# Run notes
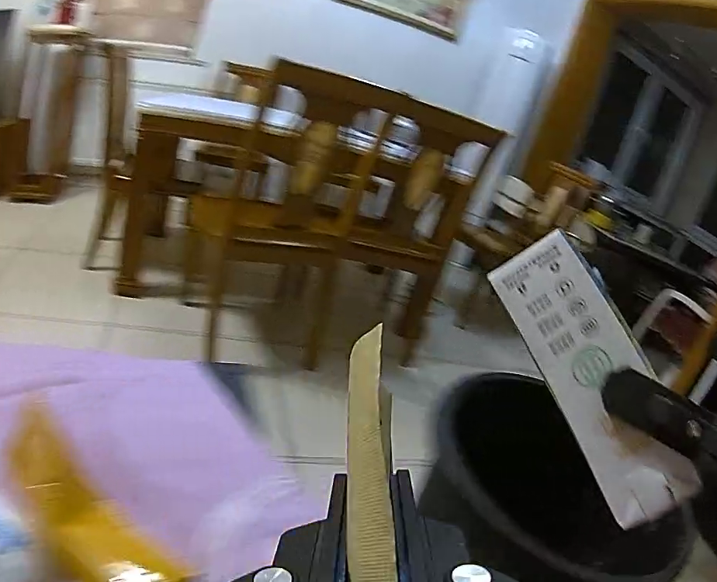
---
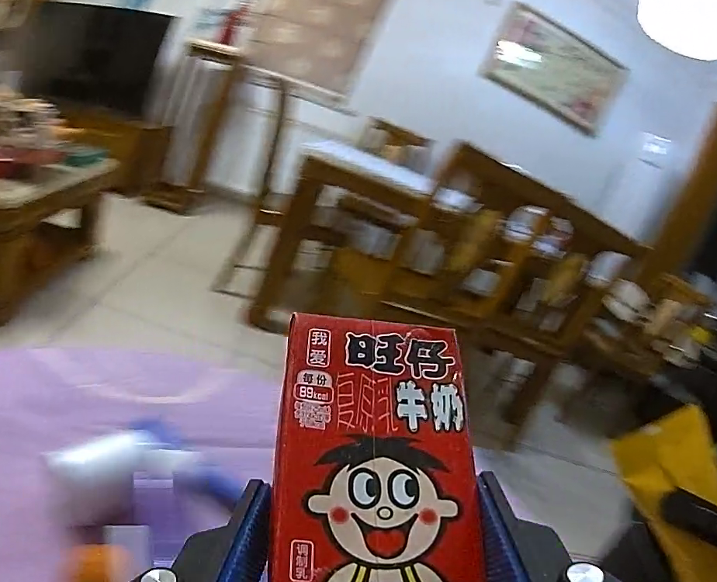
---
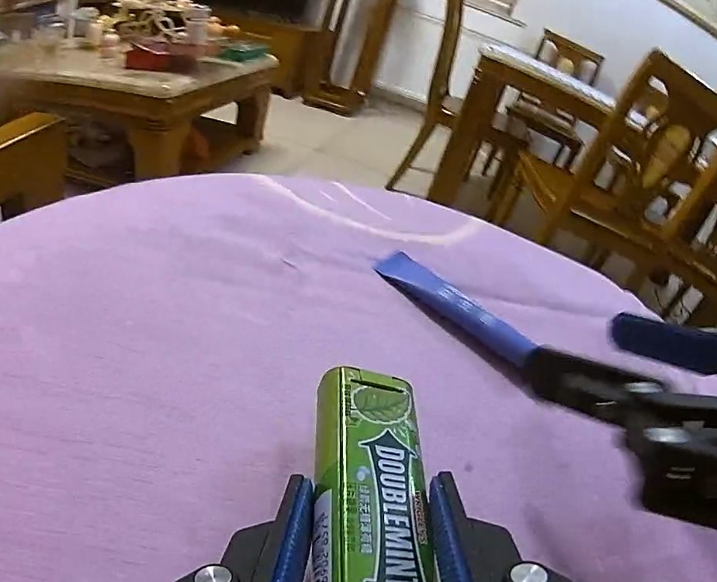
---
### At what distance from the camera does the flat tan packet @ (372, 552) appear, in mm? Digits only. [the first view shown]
85

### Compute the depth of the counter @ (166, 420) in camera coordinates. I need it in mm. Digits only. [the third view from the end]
291

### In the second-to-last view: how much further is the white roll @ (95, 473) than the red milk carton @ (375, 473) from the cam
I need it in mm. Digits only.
91

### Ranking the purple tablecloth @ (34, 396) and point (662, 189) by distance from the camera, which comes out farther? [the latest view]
point (662, 189)

